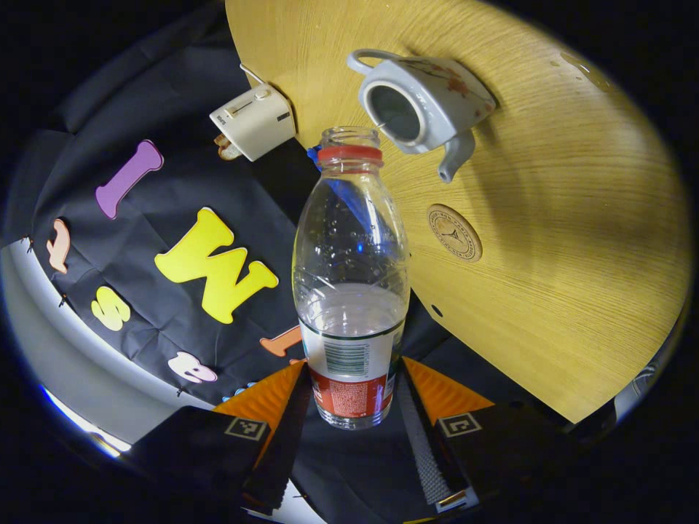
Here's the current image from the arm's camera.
(1) i need the depth for the spot at pixel (513, 173)
[A] 12.9 centimeters
[B] 8.3 centimeters
Solution: A
(2) which one closer to camera, the spot at pixel (379, 360) or the white toaster at (253, 120)?
[A] the spot at pixel (379, 360)
[B] the white toaster at (253, 120)
Solution: A
(3) From the viewpoint of this shot, is the spot at pixel (534, 153) under 4.2 centimeters away?
[A] Yes
[B] No
Solution: B
(4) Which sits further from the lens, the spot at pixel (306, 183) or the spot at pixel (373, 248)?
[A] the spot at pixel (306, 183)
[B] the spot at pixel (373, 248)
Solution: A
(5) How far apart, point to point, are the spot at pixel (464, 193) and the spot at pixel (513, 173)?
[A] 4.9 centimeters
[B] 3.2 centimeters
[C] 2.1 centimeters
[D] 7.4 centimeters
Solution: D
